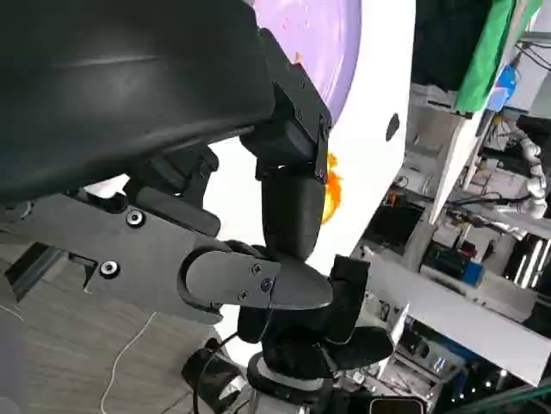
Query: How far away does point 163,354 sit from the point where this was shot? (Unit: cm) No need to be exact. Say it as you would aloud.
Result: one hundred forty-two centimetres
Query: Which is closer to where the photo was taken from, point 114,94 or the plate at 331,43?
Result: point 114,94
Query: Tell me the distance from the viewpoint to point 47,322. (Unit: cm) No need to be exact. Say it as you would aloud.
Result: ninety-four centimetres
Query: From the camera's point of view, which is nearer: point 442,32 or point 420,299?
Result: point 442,32
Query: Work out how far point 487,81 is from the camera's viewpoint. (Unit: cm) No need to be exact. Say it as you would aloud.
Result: eighty-five centimetres
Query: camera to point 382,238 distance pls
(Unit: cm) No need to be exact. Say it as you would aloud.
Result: two hundred thirty-two centimetres
